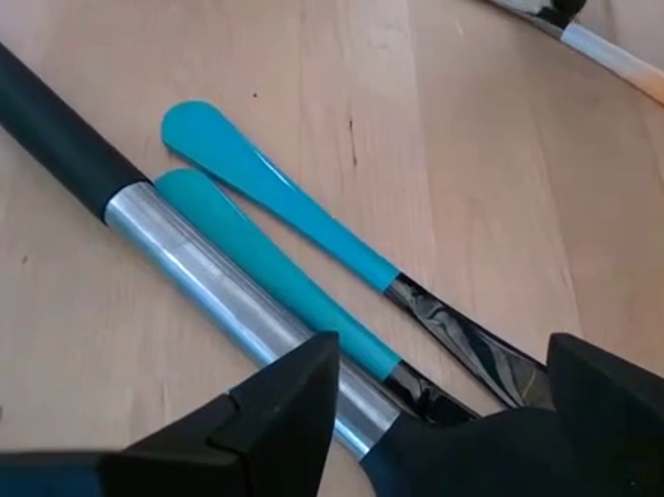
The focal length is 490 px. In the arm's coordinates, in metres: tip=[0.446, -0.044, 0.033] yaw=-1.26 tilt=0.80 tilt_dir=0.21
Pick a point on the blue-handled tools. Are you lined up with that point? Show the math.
Blue-handled tools: at (300, 228)
Spot straight below the gripper: (425, 388)
Gap right in the image ≈ -0.040 m
Gap up in the image ≈ 0.051 m
Image right, in the arm's axes = (cos(yaw), sin(yaw)) = (cos(-1.26), sin(-1.26)) = (0.306, -0.952)
Image up, in the arm's axes = (-sin(yaw), cos(yaw)) = (0.952, 0.306)
Move = gap right × image right + gap up × image up = -0.040 × (0.306, -0.952) + 0.051 × (0.952, 0.306) = (0.036, 0.054) m
Target = tip + move = (0.446, -0.044) + (0.036, 0.054) = (0.482, 0.010) m
Length of the move = √(0.036² + 0.054²) = 0.065 m
Lined up (within 0.02 m)? 0.065 ≥ 0.02, so no
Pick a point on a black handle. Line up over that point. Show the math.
Black handle: at (26, 106)
Spot straight below the gripper: (425, 388)
Gap right in the image ≈ -0.128 m
Gap up in the image ≈ 0.082 m
Image right, in the arm's axes = (cos(yaw), sin(yaw)) = (cos(-1.26), sin(-1.26)) = (0.306, -0.952)
Image up, in the arm's axes = (-sin(yaw), cos(yaw)) = (0.952, 0.306)
Move = gap right × image right + gap up × image up = -0.128 × (0.306, -0.952) + 0.082 × (0.952, 0.306) = (0.039, 0.147) m
Target = tip + move = (0.446, -0.044) + (0.039, 0.147) = (0.485, 0.103) m
Length of the move = √(0.039² + 0.147²) = 0.152 m
Already lined up (within 0.02 m)? 0.152 ≥ 0.02, so no
